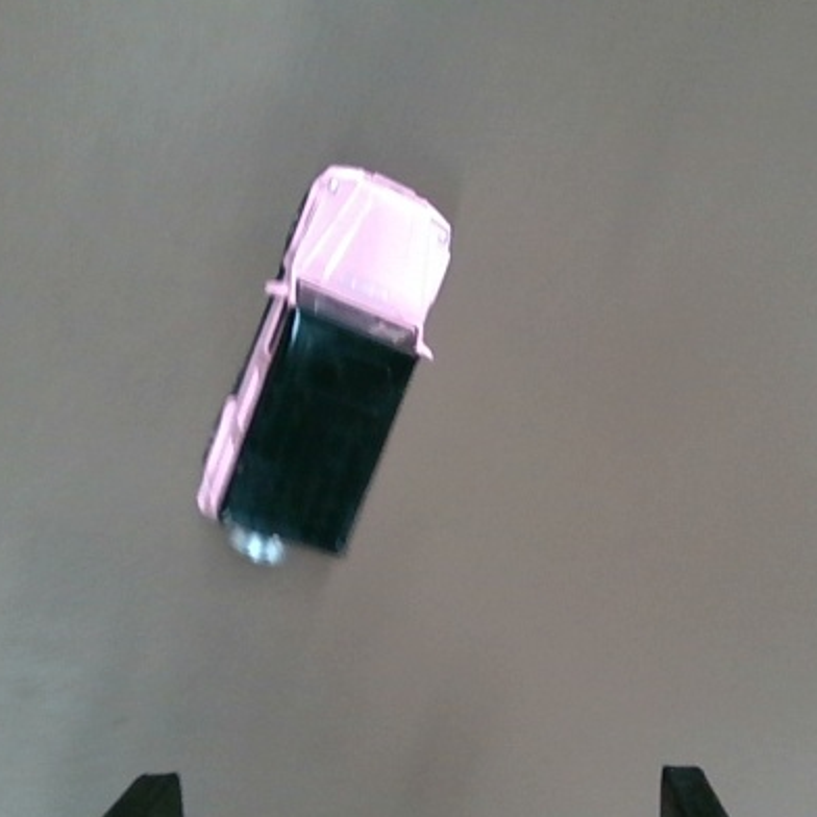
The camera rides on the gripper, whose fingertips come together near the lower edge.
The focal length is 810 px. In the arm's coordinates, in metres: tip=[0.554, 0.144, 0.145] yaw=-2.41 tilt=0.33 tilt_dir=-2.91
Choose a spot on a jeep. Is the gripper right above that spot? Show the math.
Jeep: pixel (328, 369)
Spot straight below the gripper: (334, 554)
Gap right in the image ≈ -0.003 m
Gap up in the image ≈ 0.074 m
Image right, in the arm's axes = (cos(yaw), sin(yaw)) = (cos(-2.41), sin(-2.41)) = (-0.744, -0.668)
Image up, in the arm's axes = (-sin(yaw), cos(yaw)) = (0.668, -0.744)
Move = gap right × image right + gap up × image up = -0.003 × (-0.744, -0.668) + 0.074 × (0.668, -0.744) = (0.052, -0.053) m
New position = tip + move = (0.554, 0.144) + (0.052, -0.053) = (0.606, 0.091) m
Length of the move = √(0.052² + (-0.053)²) = 0.074 m
Lined up (within 0.02 m)? 0.074 ≥ 0.02, so no
